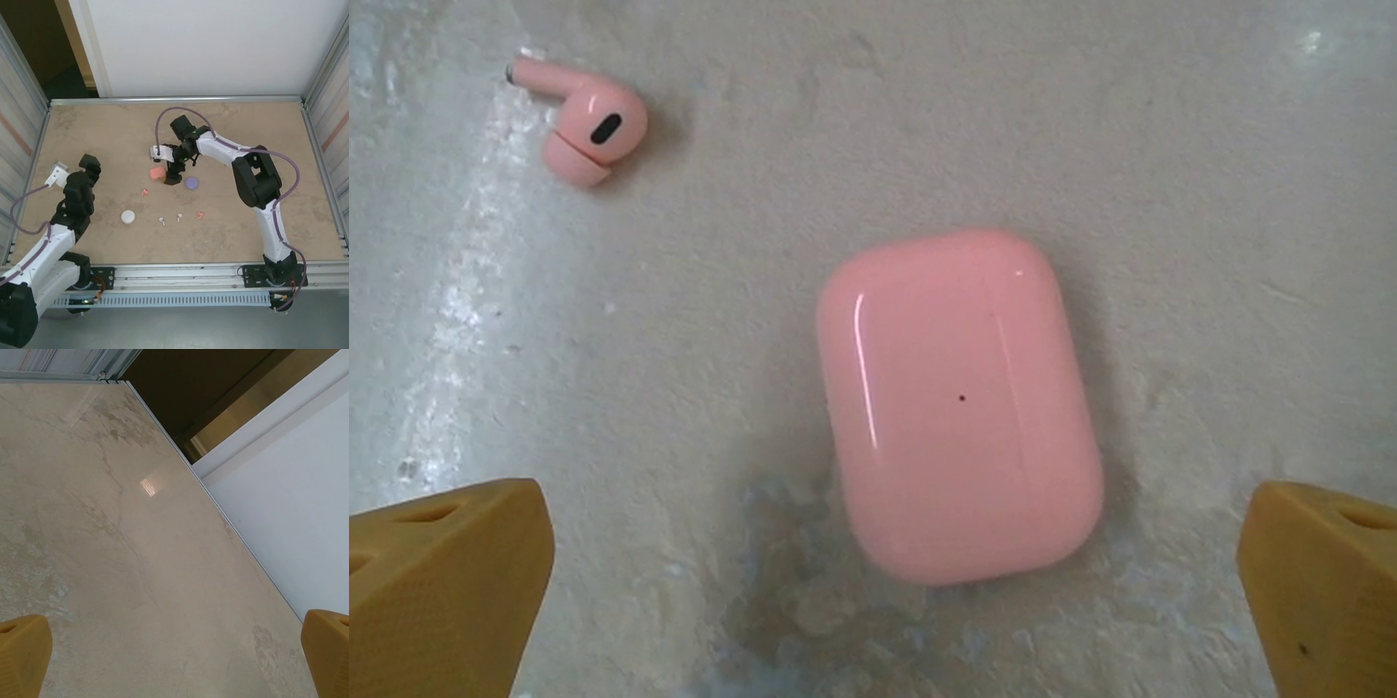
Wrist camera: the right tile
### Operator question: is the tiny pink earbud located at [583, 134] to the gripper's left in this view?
yes

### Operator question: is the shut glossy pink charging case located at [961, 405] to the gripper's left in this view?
no

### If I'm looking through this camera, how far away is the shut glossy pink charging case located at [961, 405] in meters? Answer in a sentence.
In camera coordinates, the shut glossy pink charging case located at [961, 405] has a depth of 0.119m.

